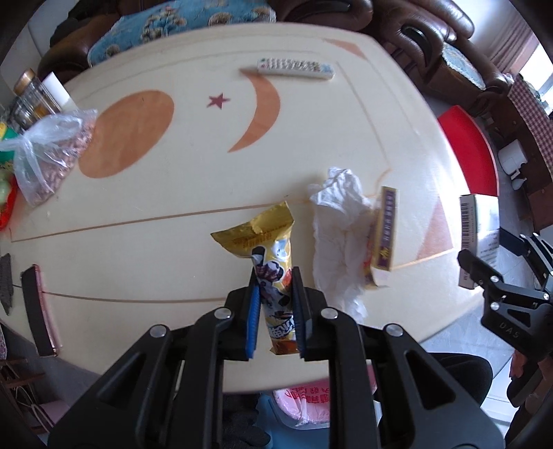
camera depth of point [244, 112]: 28.5 cm
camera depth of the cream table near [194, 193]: 24.4 cm
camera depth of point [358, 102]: 31.6 cm
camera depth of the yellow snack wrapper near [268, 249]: 9.5 cm
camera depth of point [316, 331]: 7.1 cm
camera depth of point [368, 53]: 39.0 cm
